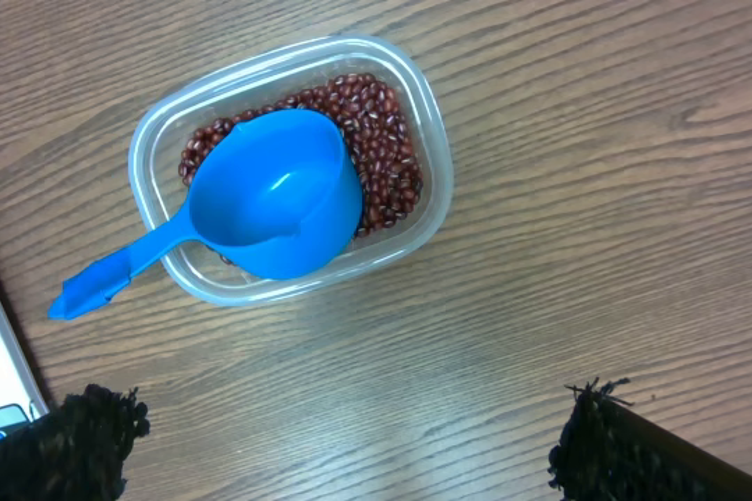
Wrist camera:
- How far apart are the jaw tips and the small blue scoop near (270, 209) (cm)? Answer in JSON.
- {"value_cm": 18.8}
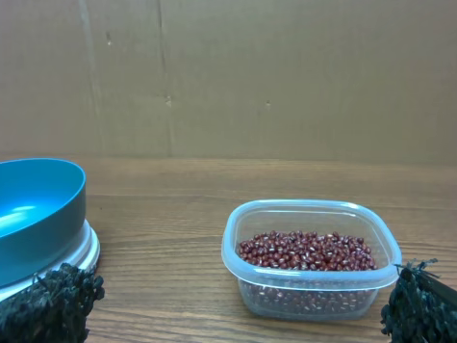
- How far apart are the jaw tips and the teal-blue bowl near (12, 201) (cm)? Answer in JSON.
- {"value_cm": 39.4}
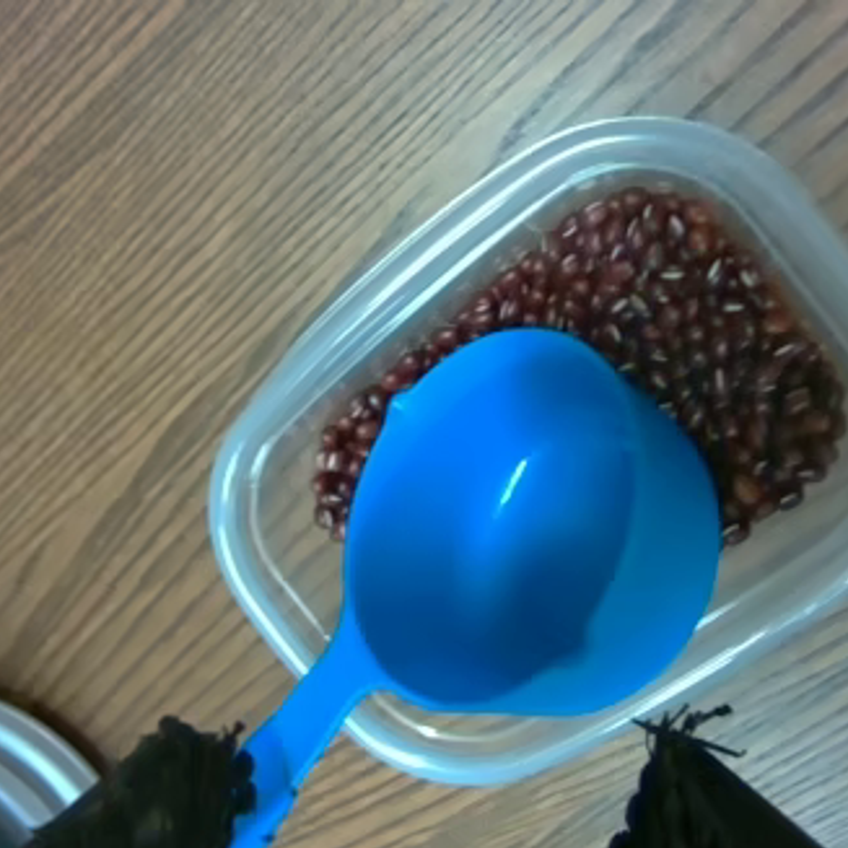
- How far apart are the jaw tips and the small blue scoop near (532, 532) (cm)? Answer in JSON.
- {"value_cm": 13.2}
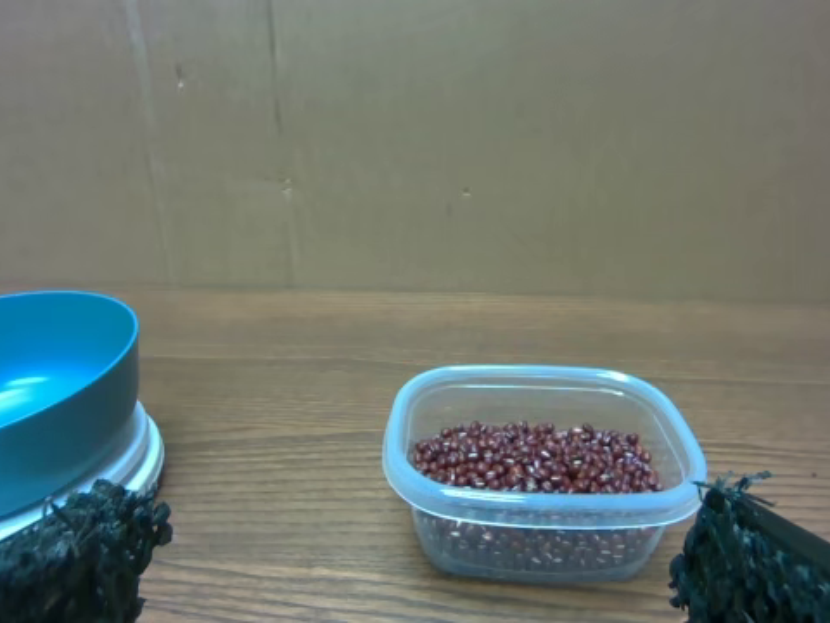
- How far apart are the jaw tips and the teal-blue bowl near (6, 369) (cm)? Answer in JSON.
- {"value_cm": 39.4}
